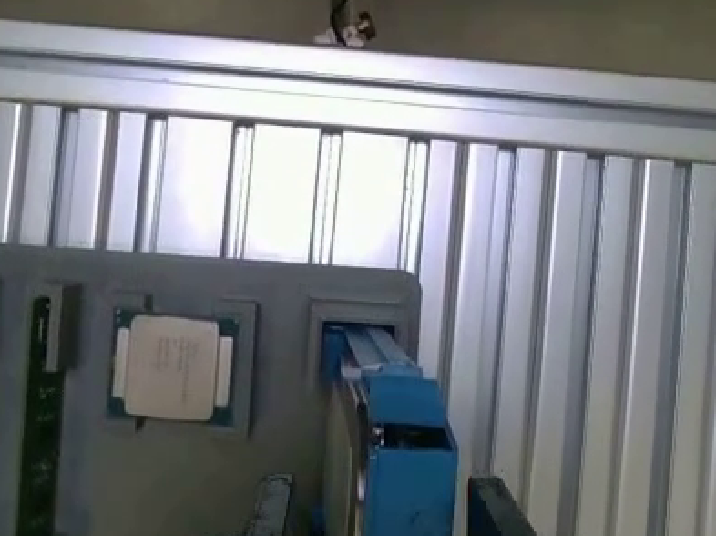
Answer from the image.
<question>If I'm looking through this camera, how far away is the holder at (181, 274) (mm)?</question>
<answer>310 millimetres</answer>
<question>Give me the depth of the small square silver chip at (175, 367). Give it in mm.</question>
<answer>296 millimetres</answer>
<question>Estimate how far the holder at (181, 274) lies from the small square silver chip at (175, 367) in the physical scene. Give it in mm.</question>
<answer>40 millimetres</answer>
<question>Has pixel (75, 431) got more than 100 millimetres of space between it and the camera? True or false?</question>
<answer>true</answer>
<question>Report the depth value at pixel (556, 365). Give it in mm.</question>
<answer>325 millimetres</answer>
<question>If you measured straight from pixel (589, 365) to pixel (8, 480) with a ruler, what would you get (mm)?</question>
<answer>259 millimetres</answer>
